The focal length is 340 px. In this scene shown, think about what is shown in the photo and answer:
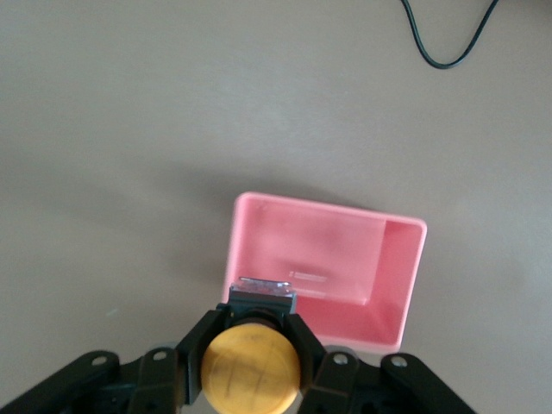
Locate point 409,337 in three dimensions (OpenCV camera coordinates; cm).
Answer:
(13.4, 13.2, 34.0)

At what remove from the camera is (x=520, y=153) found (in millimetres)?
310

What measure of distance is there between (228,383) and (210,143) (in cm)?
23.2

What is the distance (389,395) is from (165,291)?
28.2 cm

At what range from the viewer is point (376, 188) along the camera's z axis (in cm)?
31.7

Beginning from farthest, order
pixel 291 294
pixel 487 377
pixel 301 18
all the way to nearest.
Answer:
1. pixel 487 377
2. pixel 301 18
3. pixel 291 294

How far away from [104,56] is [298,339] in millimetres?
306

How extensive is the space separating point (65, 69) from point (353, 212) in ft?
0.948

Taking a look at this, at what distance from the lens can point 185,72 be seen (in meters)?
0.304

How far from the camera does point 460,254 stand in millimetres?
326

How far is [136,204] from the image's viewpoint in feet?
1.058

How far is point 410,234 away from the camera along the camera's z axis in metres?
0.275

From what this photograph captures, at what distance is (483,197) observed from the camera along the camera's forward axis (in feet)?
1.041

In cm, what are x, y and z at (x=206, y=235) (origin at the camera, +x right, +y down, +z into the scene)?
(-7.0, 2.7, 32.6)

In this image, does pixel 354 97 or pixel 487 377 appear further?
pixel 487 377

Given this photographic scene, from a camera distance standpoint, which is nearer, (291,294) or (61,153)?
(291,294)

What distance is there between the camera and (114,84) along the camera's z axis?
1.002 feet
